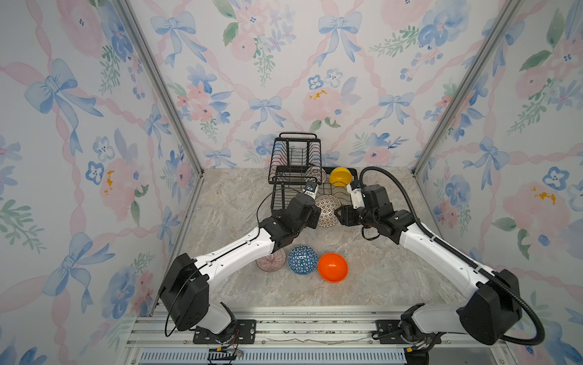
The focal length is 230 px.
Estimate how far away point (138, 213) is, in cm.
77.7
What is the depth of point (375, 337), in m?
0.73
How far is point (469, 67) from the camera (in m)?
0.86
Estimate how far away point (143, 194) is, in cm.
80.4
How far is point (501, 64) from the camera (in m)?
0.77
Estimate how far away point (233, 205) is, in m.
1.09
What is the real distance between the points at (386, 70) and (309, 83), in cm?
30.0
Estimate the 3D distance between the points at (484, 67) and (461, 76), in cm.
7.0
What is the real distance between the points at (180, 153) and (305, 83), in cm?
66.4
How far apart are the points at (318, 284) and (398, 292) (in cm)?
29.7
